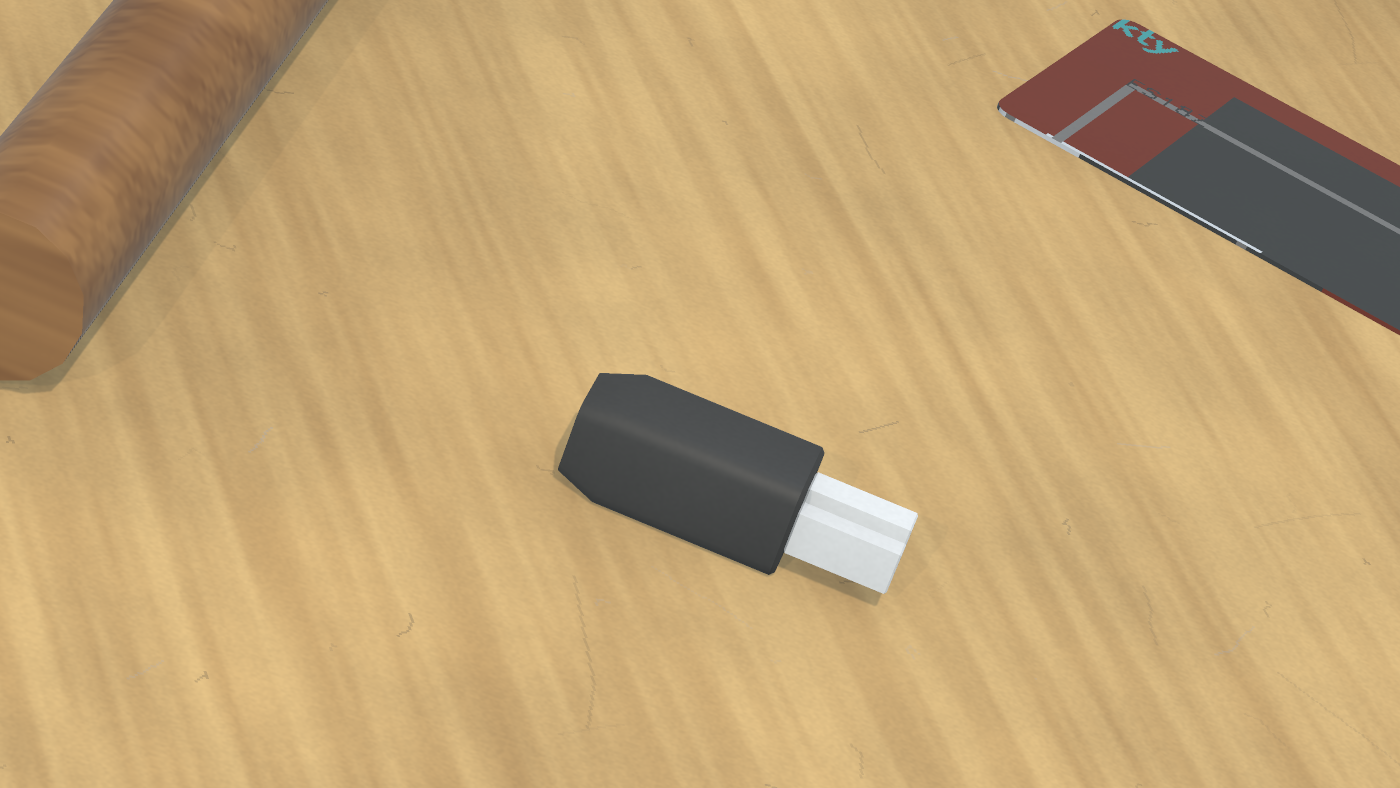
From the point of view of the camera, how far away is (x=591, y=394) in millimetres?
655

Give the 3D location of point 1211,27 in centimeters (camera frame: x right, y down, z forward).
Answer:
(8.9, -6.4, 84.6)

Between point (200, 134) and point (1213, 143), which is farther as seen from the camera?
point (1213, 143)

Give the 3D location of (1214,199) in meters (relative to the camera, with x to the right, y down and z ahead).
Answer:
(0.084, -0.032, 0.790)

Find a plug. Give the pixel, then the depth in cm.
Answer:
[727, 482], 65.0 cm

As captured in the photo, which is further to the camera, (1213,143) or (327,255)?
(1213,143)

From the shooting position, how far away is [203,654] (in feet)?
1.97

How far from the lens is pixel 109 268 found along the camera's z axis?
63.4cm

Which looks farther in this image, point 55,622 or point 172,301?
point 172,301

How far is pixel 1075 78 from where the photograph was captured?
81.1 cm

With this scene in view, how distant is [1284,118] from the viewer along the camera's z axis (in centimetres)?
82.3

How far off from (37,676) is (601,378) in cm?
10.5

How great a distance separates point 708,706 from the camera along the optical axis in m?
0.63

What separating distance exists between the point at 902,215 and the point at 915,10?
0.07 m

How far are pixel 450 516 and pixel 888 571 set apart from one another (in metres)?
0.06

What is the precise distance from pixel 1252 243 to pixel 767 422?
12.4 cm

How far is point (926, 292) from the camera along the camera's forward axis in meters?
0.74

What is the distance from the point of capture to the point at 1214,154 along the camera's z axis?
0.80 meters
